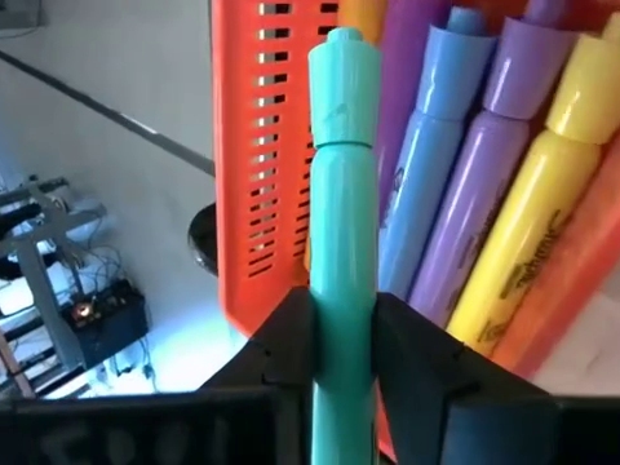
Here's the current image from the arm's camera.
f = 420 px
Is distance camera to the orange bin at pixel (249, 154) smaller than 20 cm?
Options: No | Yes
Yes
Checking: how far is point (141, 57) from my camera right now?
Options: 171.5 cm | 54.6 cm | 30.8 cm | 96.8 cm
171.5 cm
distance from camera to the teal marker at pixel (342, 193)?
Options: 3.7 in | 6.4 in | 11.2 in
3.7 in
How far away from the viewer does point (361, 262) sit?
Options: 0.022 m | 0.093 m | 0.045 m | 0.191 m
0.093 m
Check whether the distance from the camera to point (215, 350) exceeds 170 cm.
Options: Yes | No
Yes
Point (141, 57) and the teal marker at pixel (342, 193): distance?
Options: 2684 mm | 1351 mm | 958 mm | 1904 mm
1904 mm
